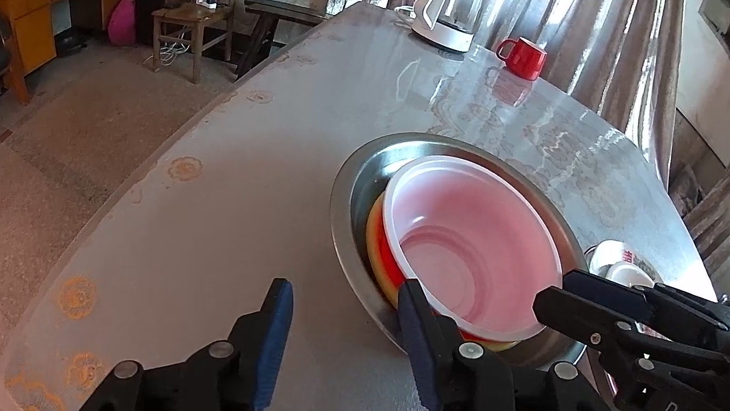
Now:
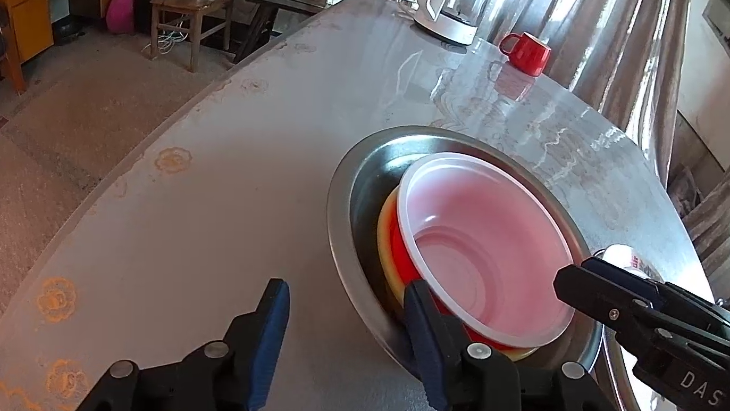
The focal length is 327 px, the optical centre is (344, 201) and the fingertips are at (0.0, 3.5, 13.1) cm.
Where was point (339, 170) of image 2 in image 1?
[340, 175]
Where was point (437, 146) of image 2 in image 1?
[431, 151]
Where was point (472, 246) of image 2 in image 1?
[462, 244]
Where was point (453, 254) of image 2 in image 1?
[443, 251]
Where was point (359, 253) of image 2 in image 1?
[358, 249]
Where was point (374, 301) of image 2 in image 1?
[372, 291]
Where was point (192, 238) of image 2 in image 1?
[203, 241]
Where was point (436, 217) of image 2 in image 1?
[425, 217]
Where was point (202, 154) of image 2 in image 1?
[212, 162]
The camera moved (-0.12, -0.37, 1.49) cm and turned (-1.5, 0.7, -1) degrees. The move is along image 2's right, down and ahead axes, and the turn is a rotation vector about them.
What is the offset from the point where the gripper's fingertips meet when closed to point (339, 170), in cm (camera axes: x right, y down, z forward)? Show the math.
In image 1: (340, 175)
Lens distortion: small
Corrected for the turn = (340, 175) rotated by (1.5, -0.7, 1) degrees = (337, 166)
Disparity in y = 166 − 170 = -4 px, too small to triangulate
Depth by eye ≈ 15.7 cm
Right of the camera = (x − centre x) × depth ÷ focal length = (339 − 344) × 15.7 ÷ 327 = -0.2 cm
Down from the camera = (y − centre y) × depth ÷ focal length = (170 − 201) × 15.7 ÷ 327 = -1.5 cm
Offset = (right, down, depth) − fingertips = (-0.2, -1.5, 15.7) − (0.0, 3.5, 13.1) = (-0.2, -5.0, 2.6) cm
Between the fingers? no
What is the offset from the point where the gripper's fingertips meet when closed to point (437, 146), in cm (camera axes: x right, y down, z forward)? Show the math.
In image 1: (431, 151)
Lens distortion: small
Corrected for the turn = (431, 151) rotated by (1.5, -0.7, 1) degrees = (428, 144)
Disparity in x = 428 − 437 = -9 px, too small to triangulate
Depth by eye ≈ 20.3 cm
Right of the camera ≈ 6.0 cm
Down from the camera ≈ -3.5 cm
Offset = (right, down, depth) − fingertips = (6.0, -3.5, 20.3) − (0.0, 3.5, 13.1) = (6.0, -7.0, 7.2) cm
Between the fingers? no
